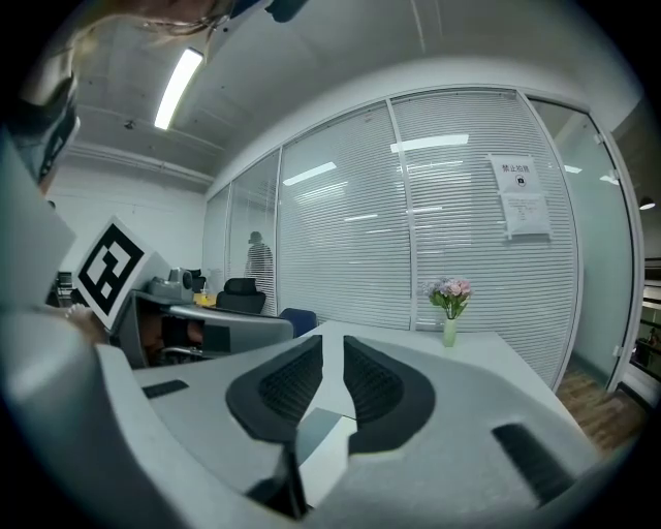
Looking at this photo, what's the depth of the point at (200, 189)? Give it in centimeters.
244.5 cm
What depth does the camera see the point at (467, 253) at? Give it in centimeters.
66.3 cm
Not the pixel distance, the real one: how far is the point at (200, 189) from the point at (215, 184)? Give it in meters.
0.581 m
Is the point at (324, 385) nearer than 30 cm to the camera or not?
no
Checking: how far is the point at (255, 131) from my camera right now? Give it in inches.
67.1 in
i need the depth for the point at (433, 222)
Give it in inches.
29.7 in
